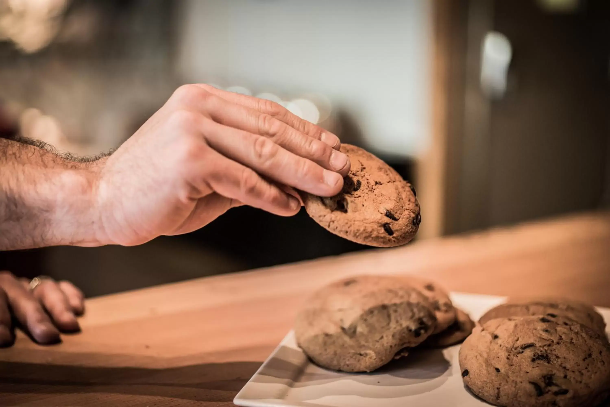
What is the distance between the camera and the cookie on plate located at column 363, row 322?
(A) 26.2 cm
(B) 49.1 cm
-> B
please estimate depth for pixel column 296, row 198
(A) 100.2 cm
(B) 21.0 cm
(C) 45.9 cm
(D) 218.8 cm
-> C
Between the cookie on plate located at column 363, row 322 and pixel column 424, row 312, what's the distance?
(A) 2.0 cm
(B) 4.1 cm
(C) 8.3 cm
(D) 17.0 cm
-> B
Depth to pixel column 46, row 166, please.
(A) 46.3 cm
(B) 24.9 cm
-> A
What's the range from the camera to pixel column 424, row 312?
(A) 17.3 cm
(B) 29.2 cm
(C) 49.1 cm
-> C
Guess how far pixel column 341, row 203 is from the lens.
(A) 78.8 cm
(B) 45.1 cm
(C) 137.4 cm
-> B
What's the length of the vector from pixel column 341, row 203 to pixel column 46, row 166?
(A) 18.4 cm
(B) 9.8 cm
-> A
